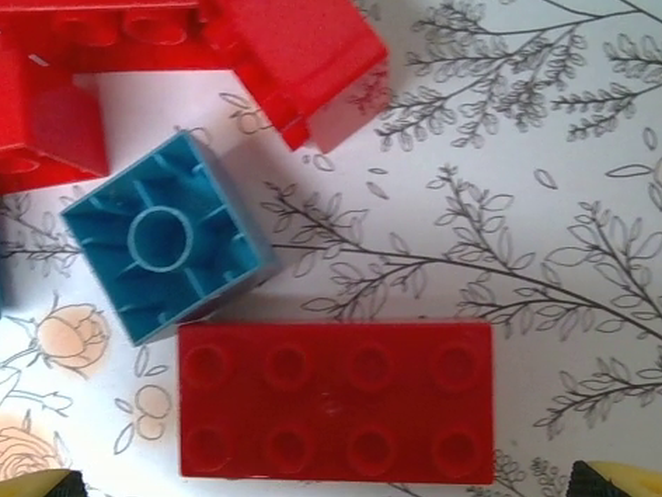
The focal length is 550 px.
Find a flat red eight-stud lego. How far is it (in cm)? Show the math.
Location: (334, 398)
Edge pixels: (180, 402), (492, 402)
Size in the image = 492 - 180 = 312 px
Real size ≈ 6.2 cm
Depth = focal length · real size / size in the image = 550 · 6.2 / 312 = 10.9 cm
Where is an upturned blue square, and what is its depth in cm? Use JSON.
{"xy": [169, 237], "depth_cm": 11.7}
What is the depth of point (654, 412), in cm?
12.0
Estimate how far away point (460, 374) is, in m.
0.104
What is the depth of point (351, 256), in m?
0.127
